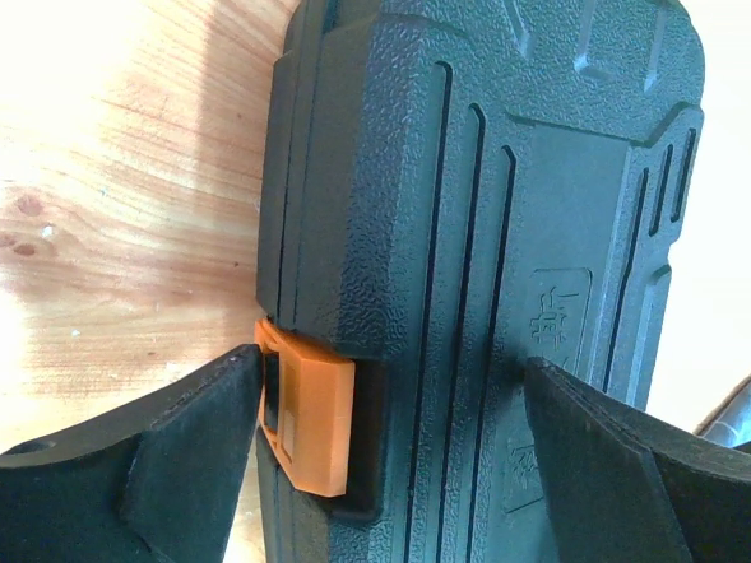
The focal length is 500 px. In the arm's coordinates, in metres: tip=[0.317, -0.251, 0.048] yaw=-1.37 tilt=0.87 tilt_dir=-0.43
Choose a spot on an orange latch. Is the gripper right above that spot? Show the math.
Orange latch: pixel (307, 438)
Spot straight below the gripper: (391, 364)
Offset right in the image ≈ -0.034 m
Offset up in the image ≈ -0.009 m
Image right, in the arm's axes = (cos(yaw), sin(yaw)) = (cos(-1.37), sin(-1.37)) = (0.199, -0.980)
Image up, in the arm's axes = (-sin(yaw), cos(yaw)) = (0.980, 0.199)
Move = offset right · image right + offset up · image up = -0.034 · (0.199, -0.980) + (-0.009) · (0.980, 0.199) = (-0.016, 0.032) m
New position = tip + move = (0.317, -0.251) + (-0.016, 0.032) = (0.301, -0.219) m
Distance to move = √((-0.016)² + 0.032²) = 0.036 m
Lined up (within 0.02 m)? 0.036 ≥ 0.02, so no
